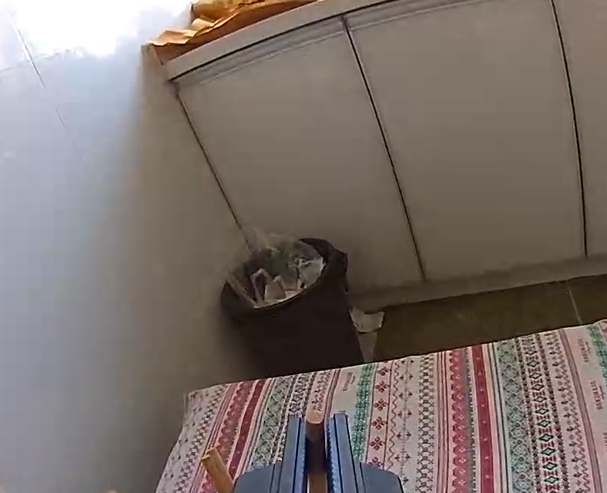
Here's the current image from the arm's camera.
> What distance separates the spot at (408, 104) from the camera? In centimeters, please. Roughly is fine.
91 cm
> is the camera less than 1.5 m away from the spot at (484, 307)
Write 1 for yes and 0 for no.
1
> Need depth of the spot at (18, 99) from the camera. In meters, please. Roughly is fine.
0.60 m
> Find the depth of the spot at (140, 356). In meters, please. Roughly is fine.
0.75 m
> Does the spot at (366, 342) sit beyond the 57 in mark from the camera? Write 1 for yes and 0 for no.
0
